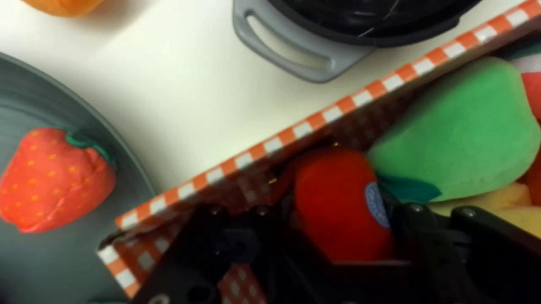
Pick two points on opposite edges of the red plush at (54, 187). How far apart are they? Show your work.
Actual size: about 5.0 cm
Edges: (30, 232), (81, 139)
Size in the image = sqrt((81 - 30)^2 + (232 - 139)^2) = 106 px
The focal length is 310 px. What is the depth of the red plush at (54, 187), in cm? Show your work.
Depth = focal length * actual size / size in the image = 310 * 5.0 / 106 = 14.6 cm
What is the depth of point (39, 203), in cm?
14.8
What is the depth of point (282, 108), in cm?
19.8
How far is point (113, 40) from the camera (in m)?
0.187
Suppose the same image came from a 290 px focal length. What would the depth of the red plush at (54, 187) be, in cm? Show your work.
Depth = focal length * actual size / size in the image = 290 * 5.0 / 106 = 13.7 cm
